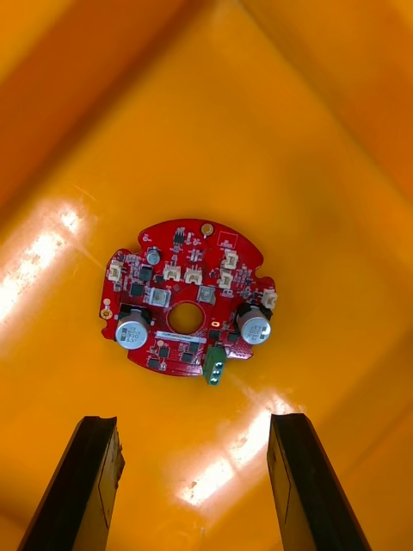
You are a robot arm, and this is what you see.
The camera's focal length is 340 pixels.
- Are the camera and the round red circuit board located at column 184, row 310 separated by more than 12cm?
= yes
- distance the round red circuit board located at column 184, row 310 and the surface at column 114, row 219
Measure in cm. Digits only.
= 6.2
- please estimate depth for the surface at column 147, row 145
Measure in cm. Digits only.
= 17.5
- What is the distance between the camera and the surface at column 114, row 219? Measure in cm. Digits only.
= 17.8
